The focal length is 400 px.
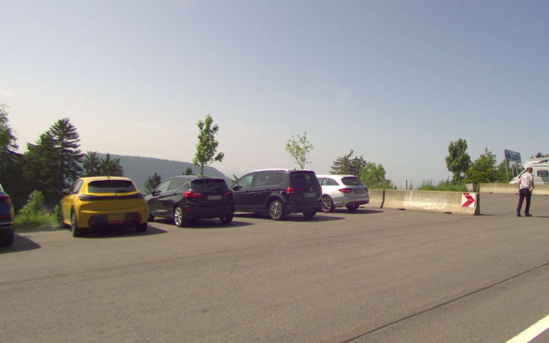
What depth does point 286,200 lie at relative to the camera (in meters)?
12.8

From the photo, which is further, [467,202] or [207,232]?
[467,202]

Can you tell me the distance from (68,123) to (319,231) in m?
82.2

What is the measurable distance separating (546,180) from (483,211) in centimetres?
2093

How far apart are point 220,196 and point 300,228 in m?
2.60

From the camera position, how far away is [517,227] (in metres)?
10.7

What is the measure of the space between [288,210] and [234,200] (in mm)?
1743

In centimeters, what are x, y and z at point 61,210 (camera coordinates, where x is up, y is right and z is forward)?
(-109, -614, 1223)

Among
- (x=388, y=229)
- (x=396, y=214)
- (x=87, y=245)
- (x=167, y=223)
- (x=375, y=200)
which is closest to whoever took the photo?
(x=87, y=245)

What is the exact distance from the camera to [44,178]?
81324 mm

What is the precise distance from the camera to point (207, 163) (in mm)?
18864

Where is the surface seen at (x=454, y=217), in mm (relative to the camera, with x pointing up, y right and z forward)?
(-1464, 5878, 12734)

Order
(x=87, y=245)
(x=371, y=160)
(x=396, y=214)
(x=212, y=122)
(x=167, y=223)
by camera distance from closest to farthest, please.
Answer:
(x=87, y=245), (x=167, y=223), (x=396, y=214), (x=212, y=122), (x=371, y=160)

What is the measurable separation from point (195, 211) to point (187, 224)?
125 cm

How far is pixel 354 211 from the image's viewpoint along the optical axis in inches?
617

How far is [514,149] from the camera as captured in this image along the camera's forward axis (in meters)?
45.6

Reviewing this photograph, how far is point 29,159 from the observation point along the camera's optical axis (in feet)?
271

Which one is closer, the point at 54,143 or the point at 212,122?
the point at 212,122

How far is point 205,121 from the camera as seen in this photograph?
18886 mm

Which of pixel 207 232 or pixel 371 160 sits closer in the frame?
pixel 207 232

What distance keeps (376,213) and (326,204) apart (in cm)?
202

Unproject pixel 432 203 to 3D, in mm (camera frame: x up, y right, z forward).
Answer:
(-1221, 6271, 15496)

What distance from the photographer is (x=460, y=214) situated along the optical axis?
1418 centimetres
